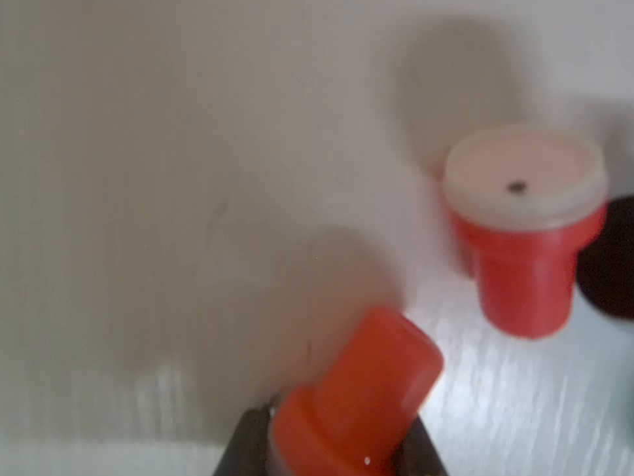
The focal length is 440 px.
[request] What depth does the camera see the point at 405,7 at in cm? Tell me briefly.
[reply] About 7.4 cm from the camera.
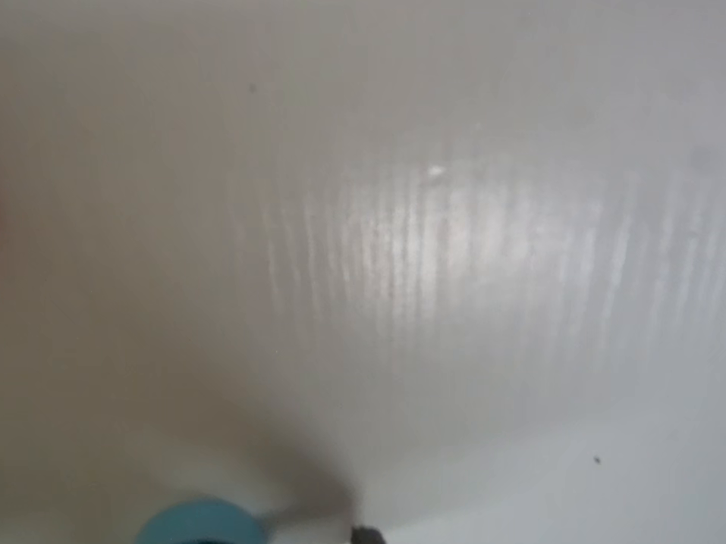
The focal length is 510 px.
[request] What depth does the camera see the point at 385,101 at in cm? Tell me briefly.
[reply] About 6.7 cm from the camera.
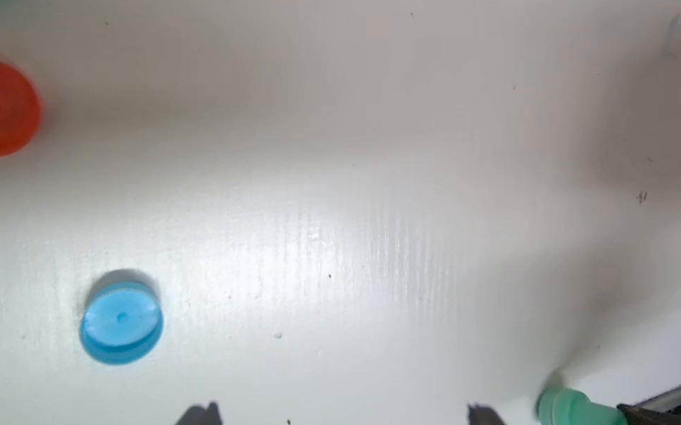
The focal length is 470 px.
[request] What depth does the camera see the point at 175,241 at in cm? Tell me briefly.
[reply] About 17.1 cm from the camera.
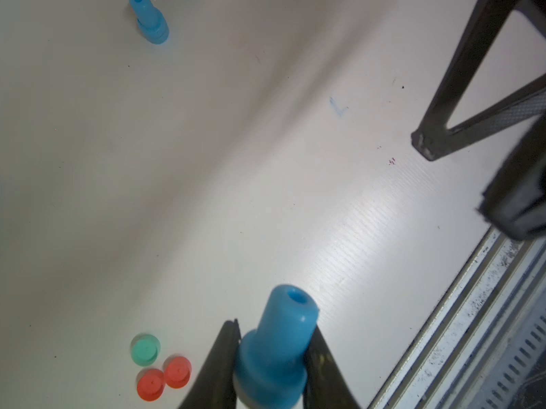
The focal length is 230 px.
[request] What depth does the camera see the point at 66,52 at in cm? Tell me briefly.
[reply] About 22.9 cm from the camera.
